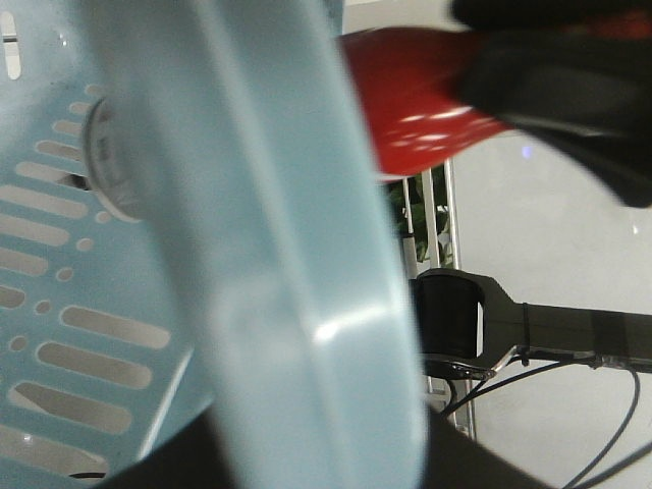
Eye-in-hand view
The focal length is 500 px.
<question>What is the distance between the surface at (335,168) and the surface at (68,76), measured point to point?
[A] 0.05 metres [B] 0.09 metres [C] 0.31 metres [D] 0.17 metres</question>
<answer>C</answer>
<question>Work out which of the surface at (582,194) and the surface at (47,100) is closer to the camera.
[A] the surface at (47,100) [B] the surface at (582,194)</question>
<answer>A</answer>
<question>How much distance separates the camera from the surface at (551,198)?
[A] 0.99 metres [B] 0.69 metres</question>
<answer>A</answer>
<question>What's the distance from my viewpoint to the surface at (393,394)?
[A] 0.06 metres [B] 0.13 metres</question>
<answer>A</answer>
